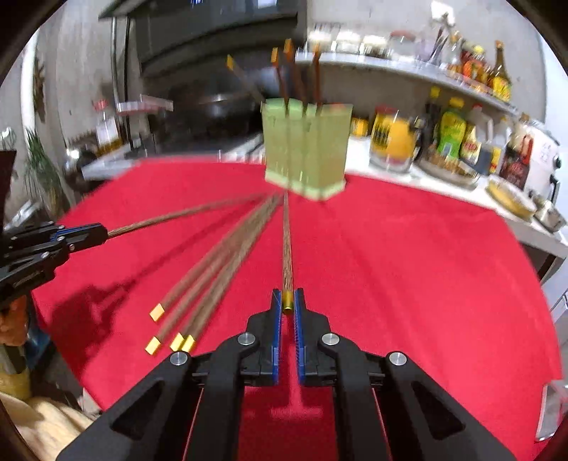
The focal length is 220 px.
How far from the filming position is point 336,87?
646 mm

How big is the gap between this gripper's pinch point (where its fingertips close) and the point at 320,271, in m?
0.095

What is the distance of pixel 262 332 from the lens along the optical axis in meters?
0.081

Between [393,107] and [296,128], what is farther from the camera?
[393,107]

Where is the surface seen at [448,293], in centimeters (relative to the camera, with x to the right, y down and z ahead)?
(17.3, 5.5, 18.3)

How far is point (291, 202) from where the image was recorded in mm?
323

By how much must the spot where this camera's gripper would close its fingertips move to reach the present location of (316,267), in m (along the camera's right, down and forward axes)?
(0.029, -0.011, 0.092)

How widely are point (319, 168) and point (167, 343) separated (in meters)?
0.290

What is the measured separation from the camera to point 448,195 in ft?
1.155

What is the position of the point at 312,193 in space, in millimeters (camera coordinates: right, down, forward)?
(41, -76, 334)

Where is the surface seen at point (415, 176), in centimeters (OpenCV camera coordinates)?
(29.8, -15.2, 42.8)

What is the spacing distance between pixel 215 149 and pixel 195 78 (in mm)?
572

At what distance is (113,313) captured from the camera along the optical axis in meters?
0.169

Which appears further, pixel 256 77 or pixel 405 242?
pixel 256 77

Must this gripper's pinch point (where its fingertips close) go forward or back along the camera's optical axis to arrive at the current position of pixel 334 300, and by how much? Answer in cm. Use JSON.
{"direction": "forward", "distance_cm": 6.1}

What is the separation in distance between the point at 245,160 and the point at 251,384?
48.6 cm

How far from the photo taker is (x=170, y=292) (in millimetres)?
194

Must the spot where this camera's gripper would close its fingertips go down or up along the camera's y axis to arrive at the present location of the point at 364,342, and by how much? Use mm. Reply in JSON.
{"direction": "down", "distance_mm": 44}

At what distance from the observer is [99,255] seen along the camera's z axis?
0.776 ft

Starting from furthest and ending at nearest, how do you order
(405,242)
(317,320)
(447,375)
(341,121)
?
(341,121) → (405,242) → (447,375) → (317,320)

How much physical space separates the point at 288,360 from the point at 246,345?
9.4 cm

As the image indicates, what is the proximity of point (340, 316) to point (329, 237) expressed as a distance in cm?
10.7

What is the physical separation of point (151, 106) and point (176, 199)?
418 mm

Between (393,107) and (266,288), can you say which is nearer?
(266,288)

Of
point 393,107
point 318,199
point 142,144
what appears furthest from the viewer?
point 142,144

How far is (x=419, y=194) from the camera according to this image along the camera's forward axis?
34.9 centimetres

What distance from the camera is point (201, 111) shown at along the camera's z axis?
1.734ft
